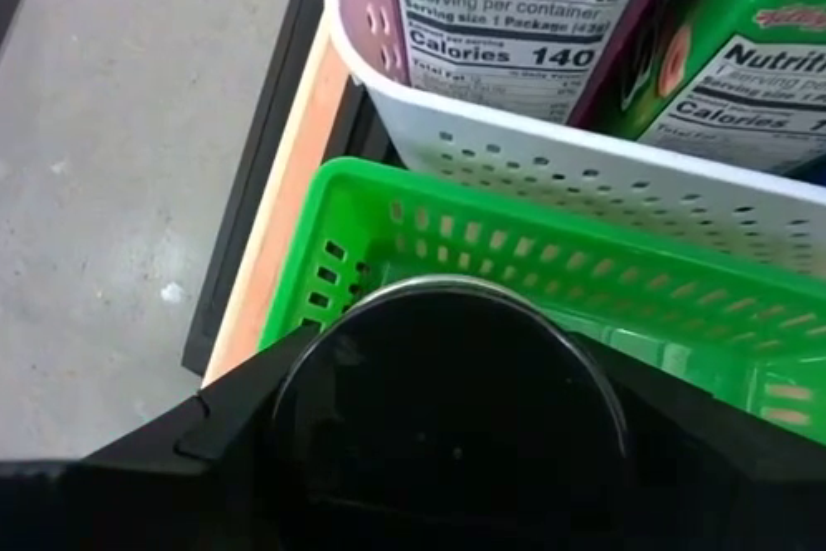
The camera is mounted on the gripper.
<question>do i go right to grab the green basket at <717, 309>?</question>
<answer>Yep.</answer>
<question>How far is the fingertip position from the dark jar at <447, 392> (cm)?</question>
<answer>3.9 centimeters.</answer>
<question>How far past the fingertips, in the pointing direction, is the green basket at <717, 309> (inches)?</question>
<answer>1.3 inches.</answer>
